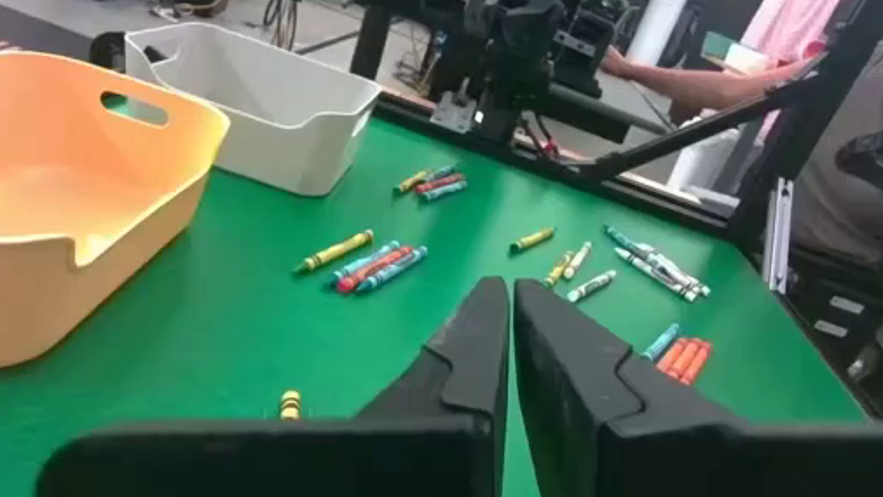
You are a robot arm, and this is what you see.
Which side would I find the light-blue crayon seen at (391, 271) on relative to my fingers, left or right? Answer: left
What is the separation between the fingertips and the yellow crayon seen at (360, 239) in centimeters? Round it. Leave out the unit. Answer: 34
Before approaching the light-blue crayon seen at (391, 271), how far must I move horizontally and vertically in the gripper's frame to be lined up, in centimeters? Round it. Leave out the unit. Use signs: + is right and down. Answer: (-6, 13)
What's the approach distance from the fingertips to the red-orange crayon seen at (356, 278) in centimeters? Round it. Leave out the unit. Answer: 25
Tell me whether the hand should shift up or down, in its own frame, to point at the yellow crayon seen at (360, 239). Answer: down
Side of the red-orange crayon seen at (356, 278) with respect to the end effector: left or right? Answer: left
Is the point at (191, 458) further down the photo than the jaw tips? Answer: yes
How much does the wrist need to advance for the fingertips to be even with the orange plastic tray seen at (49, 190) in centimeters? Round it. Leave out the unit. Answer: 25
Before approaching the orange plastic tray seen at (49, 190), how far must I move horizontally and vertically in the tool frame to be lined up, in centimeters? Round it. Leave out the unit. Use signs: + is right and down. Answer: (-28, 6)
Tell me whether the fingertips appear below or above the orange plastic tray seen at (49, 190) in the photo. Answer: below
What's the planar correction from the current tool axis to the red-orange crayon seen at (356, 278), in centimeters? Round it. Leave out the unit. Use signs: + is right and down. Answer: (-8, 12)
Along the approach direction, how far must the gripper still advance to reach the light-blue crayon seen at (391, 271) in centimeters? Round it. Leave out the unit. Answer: 27
